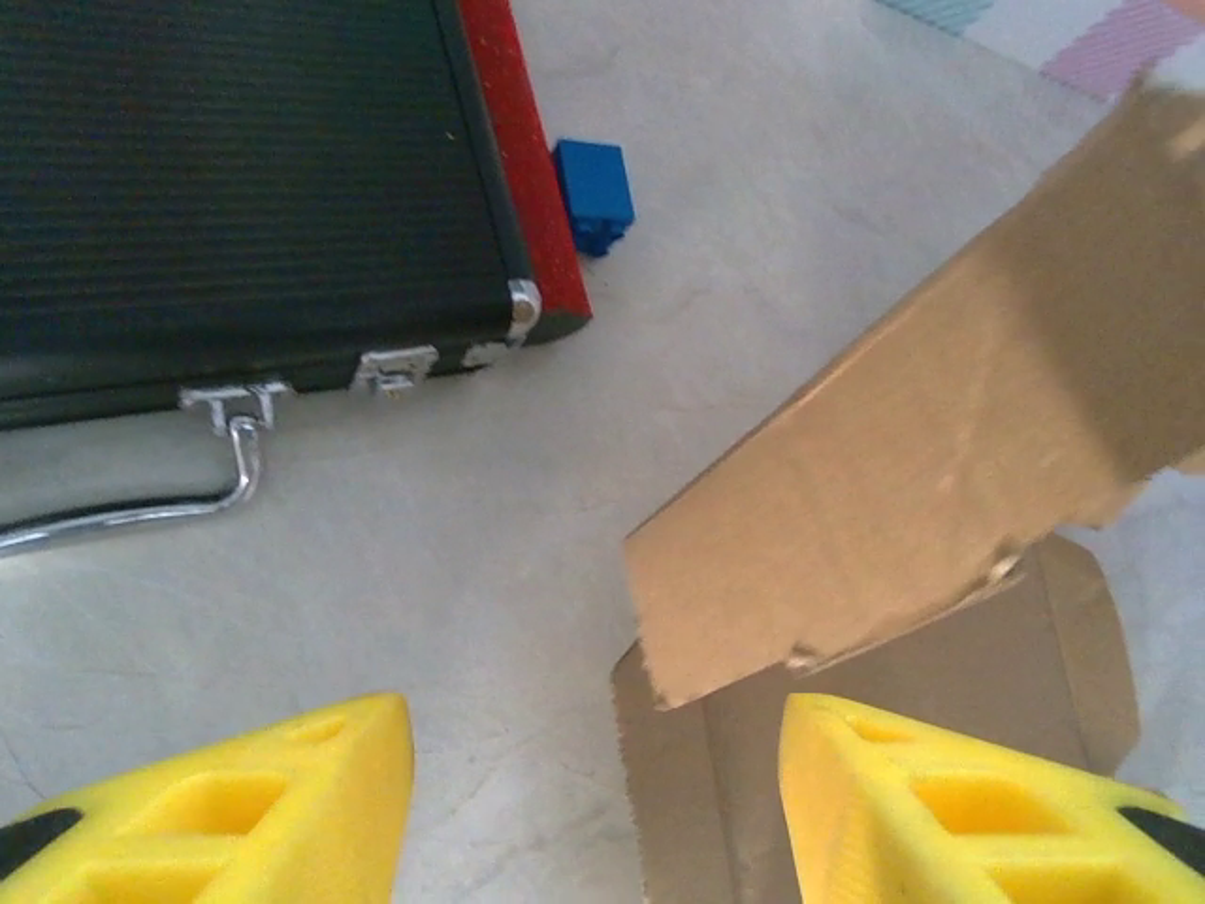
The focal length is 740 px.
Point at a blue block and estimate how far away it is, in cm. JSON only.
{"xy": [595, 191], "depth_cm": 32.5}
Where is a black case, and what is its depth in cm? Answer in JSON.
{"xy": [228, 170], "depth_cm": 22.4}
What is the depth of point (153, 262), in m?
0.209
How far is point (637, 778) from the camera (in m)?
0.300
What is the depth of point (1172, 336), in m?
0.109
